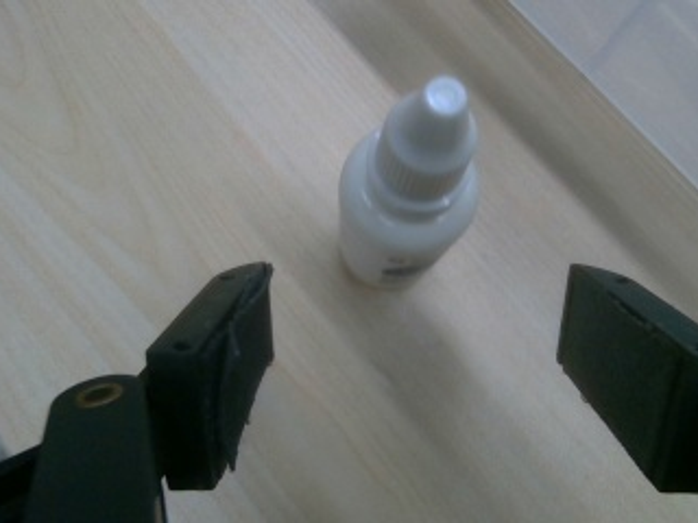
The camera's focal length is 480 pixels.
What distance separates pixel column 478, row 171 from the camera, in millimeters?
Close to 155 mm.

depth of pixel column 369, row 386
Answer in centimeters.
Approximately 14.0 cm.

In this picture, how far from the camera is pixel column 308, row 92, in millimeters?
That's 159 mm.

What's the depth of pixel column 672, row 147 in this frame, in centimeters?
Around 15.8 cm.

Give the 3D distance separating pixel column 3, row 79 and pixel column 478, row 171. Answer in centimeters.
Approximately 15.8 cm.

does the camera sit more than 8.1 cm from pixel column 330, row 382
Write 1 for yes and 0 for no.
1

